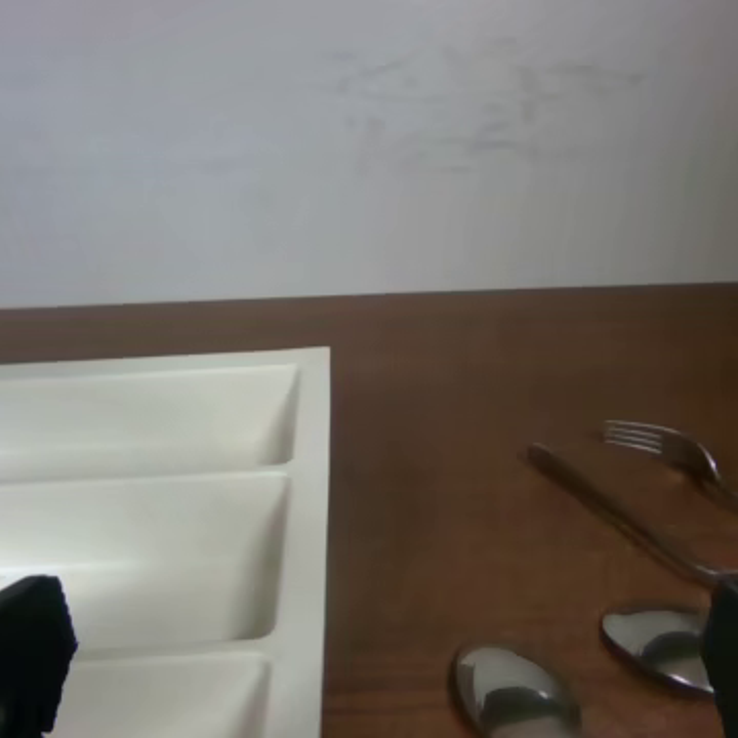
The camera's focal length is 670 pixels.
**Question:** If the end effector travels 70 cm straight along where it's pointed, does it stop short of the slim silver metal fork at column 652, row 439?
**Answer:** No

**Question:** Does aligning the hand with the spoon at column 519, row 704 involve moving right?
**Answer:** Yes

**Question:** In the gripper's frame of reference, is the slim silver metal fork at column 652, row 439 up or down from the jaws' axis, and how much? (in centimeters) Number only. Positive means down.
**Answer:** 14.0

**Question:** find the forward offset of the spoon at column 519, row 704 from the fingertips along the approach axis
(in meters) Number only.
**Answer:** 0.113

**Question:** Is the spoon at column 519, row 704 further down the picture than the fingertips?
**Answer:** Yes

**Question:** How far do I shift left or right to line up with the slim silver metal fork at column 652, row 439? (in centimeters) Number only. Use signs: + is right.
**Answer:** 16.7

